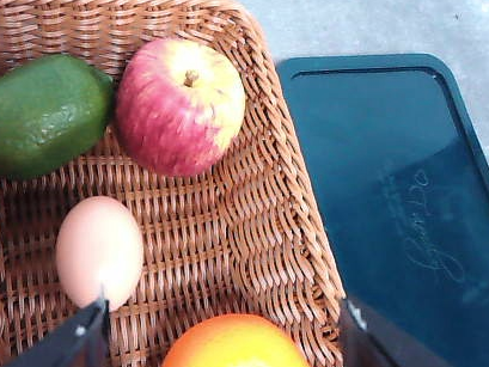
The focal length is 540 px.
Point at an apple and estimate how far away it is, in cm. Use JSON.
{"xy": [181, 99], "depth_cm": 27.6}
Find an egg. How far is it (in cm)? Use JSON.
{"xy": [101, 237], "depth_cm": 27.0}
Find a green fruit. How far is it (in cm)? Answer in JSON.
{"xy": [44, 112], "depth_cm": 26.8}
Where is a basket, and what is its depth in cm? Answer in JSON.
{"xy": [236, 243], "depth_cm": 32.9}
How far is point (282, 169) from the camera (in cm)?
30.6
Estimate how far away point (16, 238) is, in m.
0.295
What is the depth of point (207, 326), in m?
0.262
